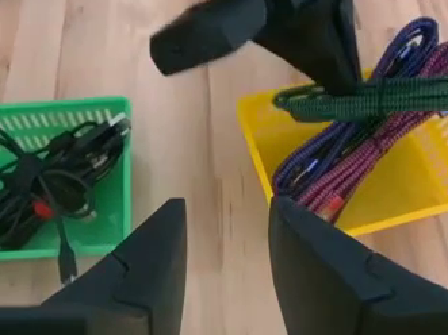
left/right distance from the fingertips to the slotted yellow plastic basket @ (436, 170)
right: 17.6 cm
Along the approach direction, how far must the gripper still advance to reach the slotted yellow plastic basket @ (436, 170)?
approx. 20.5 cm
